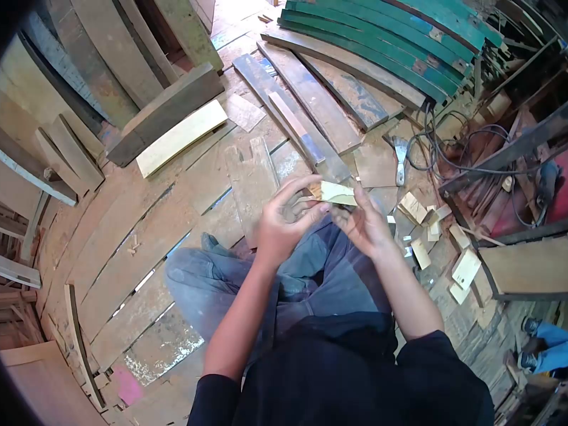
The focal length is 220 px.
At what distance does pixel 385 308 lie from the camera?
41.3 centimetres

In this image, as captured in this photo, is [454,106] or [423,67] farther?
[454,106]

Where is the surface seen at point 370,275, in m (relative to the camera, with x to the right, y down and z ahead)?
(0.195, 0.143, 0.453)

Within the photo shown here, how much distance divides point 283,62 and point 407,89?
0.533 meters

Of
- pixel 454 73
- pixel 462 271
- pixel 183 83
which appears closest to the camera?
pixel 454 73

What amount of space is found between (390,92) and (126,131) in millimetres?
1051

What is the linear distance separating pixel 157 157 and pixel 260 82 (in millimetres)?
509

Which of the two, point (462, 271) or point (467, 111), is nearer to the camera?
point (462, 271)

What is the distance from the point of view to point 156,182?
30.49 inches

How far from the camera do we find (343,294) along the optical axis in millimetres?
437

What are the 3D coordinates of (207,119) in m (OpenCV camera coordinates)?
(-0.297, -0.353, 0.738)

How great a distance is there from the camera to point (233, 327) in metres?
0.298

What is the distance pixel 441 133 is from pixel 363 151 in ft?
1.231

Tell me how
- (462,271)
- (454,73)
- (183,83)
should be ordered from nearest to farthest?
(454,73)
(462,271)
(183,83)

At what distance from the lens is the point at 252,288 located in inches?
12.01

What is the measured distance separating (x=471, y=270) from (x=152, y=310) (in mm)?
1269

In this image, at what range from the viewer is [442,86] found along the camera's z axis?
1.719ft

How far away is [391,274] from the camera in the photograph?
0.337 metres

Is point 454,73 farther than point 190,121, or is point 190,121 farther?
point 190,121

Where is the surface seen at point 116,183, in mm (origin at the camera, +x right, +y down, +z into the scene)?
(-800, -133, 798)

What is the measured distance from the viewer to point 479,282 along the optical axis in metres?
0.596

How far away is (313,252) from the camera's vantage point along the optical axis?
22.44 inches

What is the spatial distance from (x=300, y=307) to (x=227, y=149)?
21.49 inches
